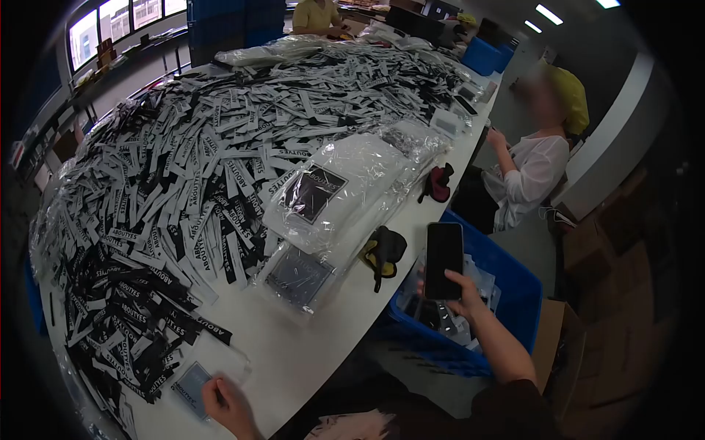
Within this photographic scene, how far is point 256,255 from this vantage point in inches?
16.04

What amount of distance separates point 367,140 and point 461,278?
0.327 metres

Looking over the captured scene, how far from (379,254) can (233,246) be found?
288mm

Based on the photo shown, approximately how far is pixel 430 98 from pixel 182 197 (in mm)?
1088

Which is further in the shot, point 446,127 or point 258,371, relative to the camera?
point 446,127

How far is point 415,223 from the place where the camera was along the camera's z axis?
0.530m

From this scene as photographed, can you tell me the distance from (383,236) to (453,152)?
0.538 metres

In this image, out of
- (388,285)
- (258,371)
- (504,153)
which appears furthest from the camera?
(504,153)

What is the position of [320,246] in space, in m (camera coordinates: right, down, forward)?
(-0.044, 0.043, 0.343)

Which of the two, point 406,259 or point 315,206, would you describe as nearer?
point 315,206

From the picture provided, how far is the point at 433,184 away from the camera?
23.65 inches

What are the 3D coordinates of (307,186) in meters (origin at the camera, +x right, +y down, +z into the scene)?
(-0.072, -0.058, 0.387)

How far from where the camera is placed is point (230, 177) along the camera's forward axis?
0.453 meters

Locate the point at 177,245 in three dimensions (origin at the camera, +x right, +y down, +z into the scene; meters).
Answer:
(-0.376, 0.058, 0.388)

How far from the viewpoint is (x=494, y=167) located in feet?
2.583

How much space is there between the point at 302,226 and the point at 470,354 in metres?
0.642

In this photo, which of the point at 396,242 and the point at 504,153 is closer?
the point at 396,242

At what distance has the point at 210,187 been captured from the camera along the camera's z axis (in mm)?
456

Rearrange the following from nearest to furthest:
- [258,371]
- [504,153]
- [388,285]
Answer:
[258,371] → [388,285] → [504,153]

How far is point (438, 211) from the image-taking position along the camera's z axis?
591mm

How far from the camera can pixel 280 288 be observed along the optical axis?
14.46 inches

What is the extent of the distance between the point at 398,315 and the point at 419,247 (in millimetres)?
185

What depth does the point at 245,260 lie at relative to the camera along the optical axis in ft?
1.321
